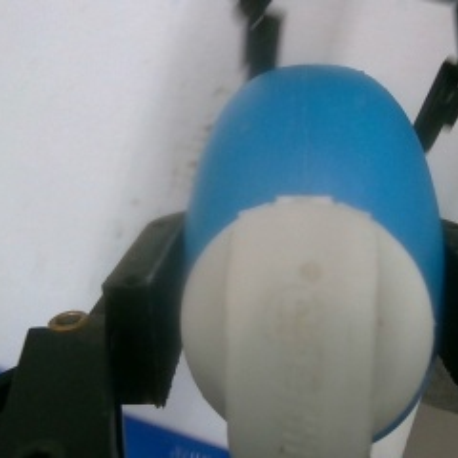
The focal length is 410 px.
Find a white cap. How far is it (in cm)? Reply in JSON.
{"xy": [308, 315], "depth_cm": 5.8}
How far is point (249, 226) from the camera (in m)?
0.07
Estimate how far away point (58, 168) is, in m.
0.36
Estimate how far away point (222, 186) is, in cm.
7.7
